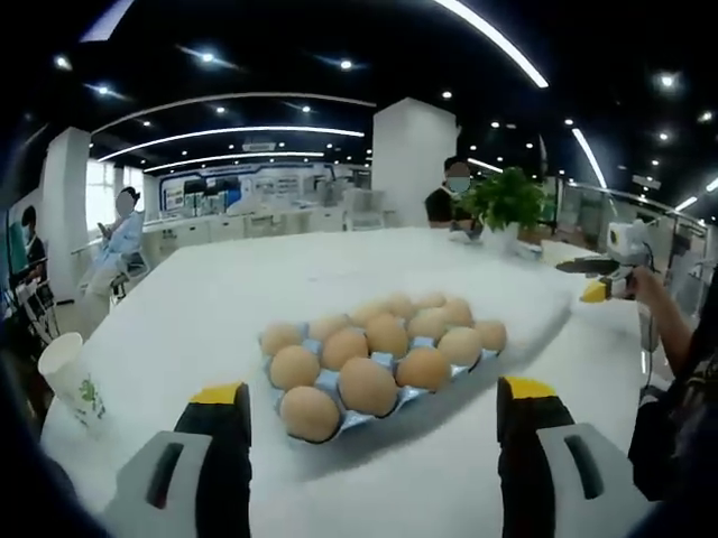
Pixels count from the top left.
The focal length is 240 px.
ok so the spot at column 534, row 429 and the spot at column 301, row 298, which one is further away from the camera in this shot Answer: spot at column 301, row 298
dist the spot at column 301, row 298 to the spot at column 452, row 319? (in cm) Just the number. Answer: 26.2
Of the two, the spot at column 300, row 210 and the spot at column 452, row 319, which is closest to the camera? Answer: spot at column 452, row 319
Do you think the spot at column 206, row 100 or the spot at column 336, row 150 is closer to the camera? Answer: spot at column 206, row 100
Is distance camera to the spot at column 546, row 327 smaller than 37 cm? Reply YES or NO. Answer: YES
